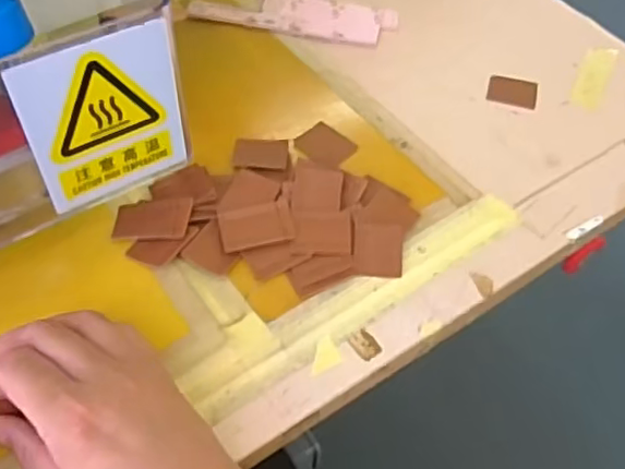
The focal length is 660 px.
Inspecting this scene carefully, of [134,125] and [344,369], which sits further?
[344,369]

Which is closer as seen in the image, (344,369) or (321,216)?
(344,369)

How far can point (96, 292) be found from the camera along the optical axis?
1.316ft

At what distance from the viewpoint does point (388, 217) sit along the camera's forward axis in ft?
1.469

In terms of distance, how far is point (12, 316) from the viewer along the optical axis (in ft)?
1.269

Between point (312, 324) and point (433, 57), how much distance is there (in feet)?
0.911

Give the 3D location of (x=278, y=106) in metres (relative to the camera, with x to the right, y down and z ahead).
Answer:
(-0.027, -0.101, 0.517)

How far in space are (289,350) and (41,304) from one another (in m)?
0.151

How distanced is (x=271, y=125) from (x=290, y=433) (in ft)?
0.773

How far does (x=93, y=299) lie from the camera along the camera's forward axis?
1.306 feet

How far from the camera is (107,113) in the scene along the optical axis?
0.338 m

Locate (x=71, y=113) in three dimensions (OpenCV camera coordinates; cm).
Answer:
(-11.8, -5.9, 32.4)

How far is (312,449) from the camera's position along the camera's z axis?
65.2 centimetres

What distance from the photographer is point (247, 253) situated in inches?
16.72

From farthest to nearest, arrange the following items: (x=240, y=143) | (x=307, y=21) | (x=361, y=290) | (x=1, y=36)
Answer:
1. (x=307, y=21)
2. (x=240, y=143)
3. (x=361, y=290)
4. (x=1, y=36)

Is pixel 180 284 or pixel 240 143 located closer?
pixel 180 284

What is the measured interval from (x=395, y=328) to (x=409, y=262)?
1.92 inches

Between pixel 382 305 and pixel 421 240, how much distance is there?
0.191ft

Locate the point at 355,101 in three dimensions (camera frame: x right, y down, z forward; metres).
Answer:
(0.034, -0.106, 0.527)

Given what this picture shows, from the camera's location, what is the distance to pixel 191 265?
1.368 ft

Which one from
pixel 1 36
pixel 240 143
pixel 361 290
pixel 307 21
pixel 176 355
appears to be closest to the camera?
pixel 1 36

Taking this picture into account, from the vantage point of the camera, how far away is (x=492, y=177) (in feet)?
1.606

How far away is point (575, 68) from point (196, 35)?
0.321 meters
